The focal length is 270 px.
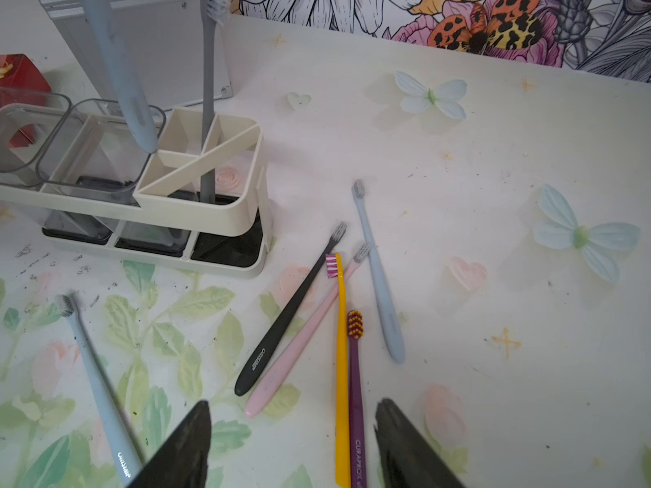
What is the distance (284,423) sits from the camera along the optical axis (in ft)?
0.71

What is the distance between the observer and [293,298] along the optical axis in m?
0.26

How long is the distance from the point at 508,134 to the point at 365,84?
0.20 meters

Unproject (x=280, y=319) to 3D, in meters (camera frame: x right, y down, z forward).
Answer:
(-0.042, 0.066, 0.248)

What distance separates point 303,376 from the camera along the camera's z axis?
23.5cm

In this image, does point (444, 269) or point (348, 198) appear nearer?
point (444, 269)

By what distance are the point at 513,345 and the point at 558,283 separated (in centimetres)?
8.8

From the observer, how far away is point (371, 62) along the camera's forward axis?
1.464 ft

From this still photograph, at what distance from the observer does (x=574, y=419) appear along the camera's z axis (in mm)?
251

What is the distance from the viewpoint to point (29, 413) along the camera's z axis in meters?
0.19

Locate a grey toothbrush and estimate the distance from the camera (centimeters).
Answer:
[207, 106], 19.0 centimeters

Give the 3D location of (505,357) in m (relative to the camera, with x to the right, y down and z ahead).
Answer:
(0.161, 0.097, 0.267)

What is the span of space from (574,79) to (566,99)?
0.163ft

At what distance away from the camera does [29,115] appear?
207 millimetres

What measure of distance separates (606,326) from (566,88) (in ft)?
1.11

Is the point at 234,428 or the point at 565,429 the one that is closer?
the point at 234,428

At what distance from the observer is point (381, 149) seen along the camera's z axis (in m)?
0.37

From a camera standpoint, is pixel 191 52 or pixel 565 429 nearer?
pixel 565 429
